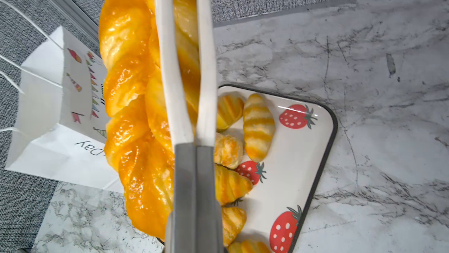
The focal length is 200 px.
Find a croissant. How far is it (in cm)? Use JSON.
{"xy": [258, 123], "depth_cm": 38.8}
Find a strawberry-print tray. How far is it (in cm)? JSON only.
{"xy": [284, 177], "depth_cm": 37.1}
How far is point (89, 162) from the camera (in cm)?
34.9
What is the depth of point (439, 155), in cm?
29.3
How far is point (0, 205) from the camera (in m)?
0.598
